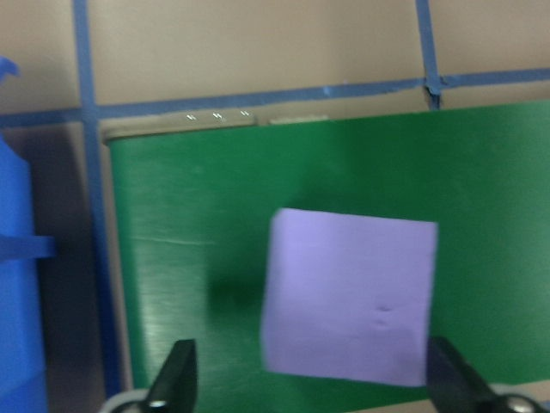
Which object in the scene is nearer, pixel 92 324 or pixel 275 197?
pixel 275 197

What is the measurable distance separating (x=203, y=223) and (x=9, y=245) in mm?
108

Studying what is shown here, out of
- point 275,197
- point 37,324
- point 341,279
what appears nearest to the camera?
point 341,279

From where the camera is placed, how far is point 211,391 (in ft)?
0.642

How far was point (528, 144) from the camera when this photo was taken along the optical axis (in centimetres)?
21.4

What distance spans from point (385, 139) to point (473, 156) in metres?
0.048

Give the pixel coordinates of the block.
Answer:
(348, 297)

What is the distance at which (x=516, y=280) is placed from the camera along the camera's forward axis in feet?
0.682

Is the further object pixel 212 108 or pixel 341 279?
pixel 212 108

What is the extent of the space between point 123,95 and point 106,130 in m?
0.026

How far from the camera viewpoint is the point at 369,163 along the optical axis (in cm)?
20.8

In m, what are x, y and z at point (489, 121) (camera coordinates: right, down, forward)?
(0.113, -0.046, 0.213)

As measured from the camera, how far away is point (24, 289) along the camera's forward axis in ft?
0.768

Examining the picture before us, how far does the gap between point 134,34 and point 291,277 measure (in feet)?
0.677

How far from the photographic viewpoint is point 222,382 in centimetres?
19.6

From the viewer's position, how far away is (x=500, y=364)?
0.668 ft

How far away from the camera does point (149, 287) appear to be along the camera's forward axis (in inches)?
7.79

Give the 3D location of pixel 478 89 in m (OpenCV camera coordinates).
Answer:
(0.144, -0.084, 0.285)
